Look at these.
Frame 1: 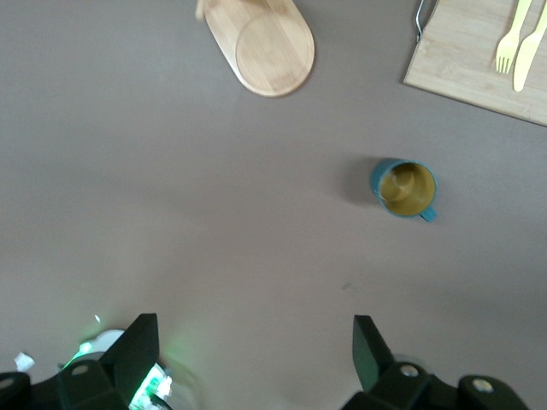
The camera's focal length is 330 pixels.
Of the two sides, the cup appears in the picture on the right.
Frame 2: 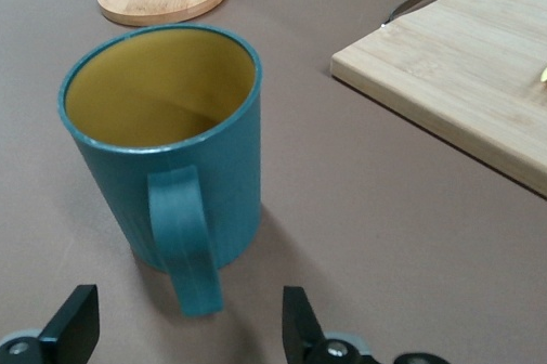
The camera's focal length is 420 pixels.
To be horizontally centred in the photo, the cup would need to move right.
